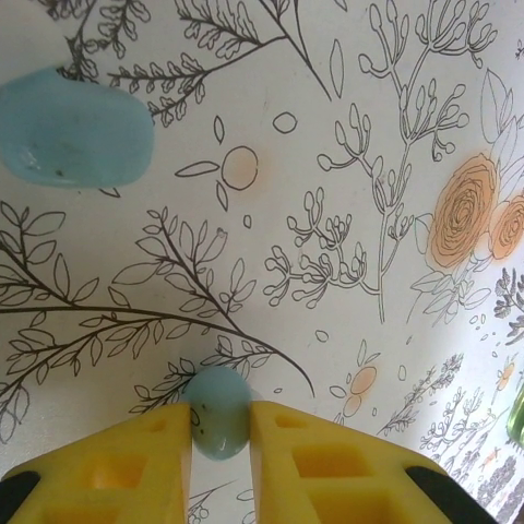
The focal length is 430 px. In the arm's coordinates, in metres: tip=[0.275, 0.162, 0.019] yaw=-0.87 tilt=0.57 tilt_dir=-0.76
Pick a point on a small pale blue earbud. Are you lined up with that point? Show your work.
Small pale blue earbud: pixel (218, 424)
Where the gripper would land: (220, 424)
Error right in the picture ≈ -0.001 m
Error up in the picture ≈ 0.002 m
Picture right, in the arm's axes = (cos(yaw), sin(yaw)) = (cos(-0.87), sin(-0.87)) = (0.645, -0.764)
Picture up, in the arm's axes = (-sin(yaw), cos(yaw)) = (0.764, 0.645)
Move = error right × picture right + error up × picture up = -0.001 × (0.645, -0.764) + 0.002 × (0.764, 0.645) = (0.001, 0.002) m
Target = tip + move = (0.275, 0.162) + (0.001, 0.002) = (0.276, 0.164) m
Length of the move = √(0.001² + 0.002²) = 0.002 m
Lined up (within 0.02 m)? 0.002 < 0.02, so yes
